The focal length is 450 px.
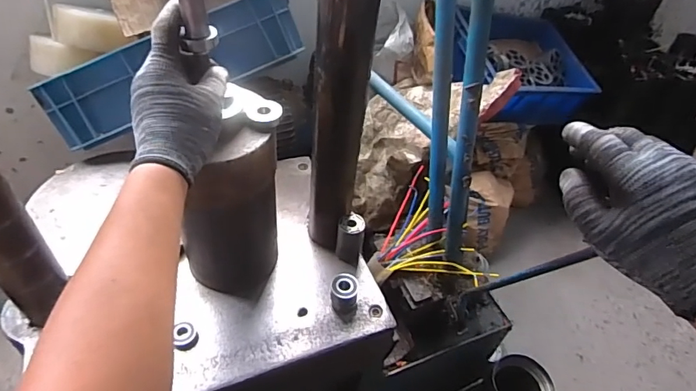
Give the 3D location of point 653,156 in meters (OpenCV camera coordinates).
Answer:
(0.226, -0.029, 0.333)

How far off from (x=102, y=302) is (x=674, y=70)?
149.2 centimetres

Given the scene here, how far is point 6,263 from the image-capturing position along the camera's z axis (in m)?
0.495

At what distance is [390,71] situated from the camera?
108.3cm

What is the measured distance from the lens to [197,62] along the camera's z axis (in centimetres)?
45.4

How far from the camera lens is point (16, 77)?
36.27 inches

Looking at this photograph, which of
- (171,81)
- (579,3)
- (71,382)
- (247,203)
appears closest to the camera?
(71,382)

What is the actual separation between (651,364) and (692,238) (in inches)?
39.92

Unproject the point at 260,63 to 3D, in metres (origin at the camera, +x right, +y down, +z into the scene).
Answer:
(-0.150, -0.229, 0.775)

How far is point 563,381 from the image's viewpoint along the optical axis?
1.058 metres

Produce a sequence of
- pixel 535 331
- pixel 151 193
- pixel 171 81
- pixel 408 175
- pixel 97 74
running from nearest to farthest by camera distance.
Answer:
1. pixel 151 193
2. pixel 171 81
3. pixel 97 74
4. pixel 408 175
5. pixel 535 331

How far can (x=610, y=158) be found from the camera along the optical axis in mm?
342

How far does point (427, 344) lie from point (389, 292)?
0.392 feet

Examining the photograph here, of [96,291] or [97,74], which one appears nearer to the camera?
[96,291]

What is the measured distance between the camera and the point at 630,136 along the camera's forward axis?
35.6cm

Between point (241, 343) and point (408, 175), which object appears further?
point (408, 175)

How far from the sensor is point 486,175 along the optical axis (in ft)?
4.050

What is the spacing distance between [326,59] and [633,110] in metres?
1.163

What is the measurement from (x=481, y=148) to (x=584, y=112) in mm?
404

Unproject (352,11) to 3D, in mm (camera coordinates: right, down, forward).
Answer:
(4, -186, 454)

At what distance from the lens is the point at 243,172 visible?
0.483 meters

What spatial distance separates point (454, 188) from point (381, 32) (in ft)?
2.162

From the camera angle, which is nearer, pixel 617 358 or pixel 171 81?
pixel 171 81
